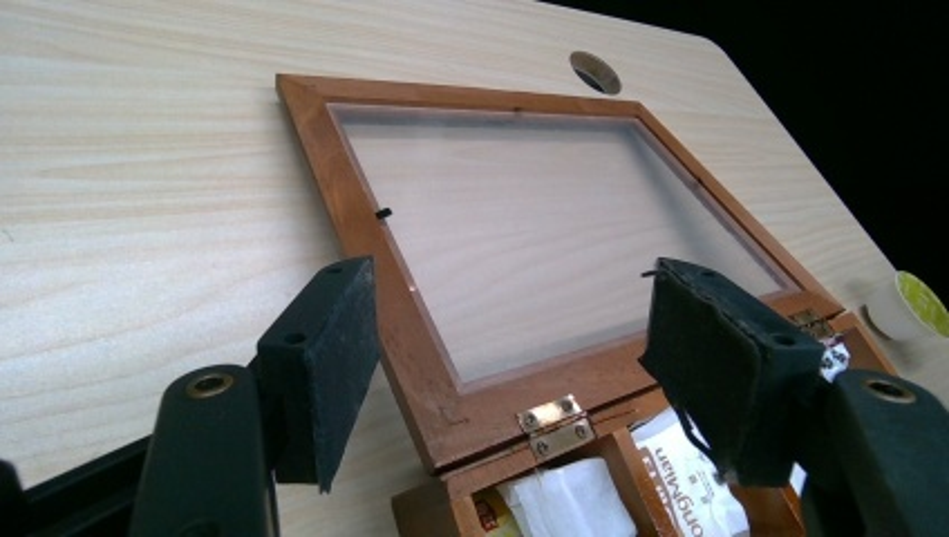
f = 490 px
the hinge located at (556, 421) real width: 0.015 meters
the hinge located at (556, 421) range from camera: 0.153 meters
